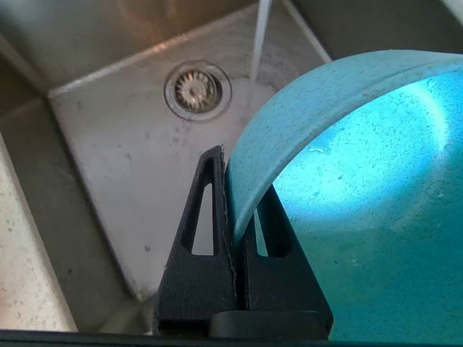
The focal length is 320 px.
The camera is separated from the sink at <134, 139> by 55.3 cm.
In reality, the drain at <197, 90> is 12.2 cm wide.
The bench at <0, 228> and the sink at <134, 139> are 29.8 cm apart.
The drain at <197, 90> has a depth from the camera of 58.5 cm.
